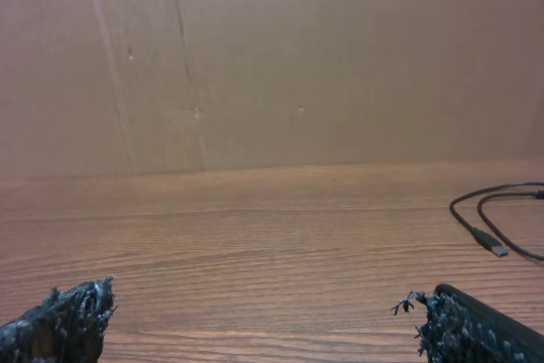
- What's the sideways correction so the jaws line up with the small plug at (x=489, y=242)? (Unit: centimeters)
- 25.2 cm to the right
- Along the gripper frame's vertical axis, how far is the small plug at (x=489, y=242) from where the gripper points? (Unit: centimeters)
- 15.3 cm down
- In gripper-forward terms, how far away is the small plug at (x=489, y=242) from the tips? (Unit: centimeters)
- 24.5 cm
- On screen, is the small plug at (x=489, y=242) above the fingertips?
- yes
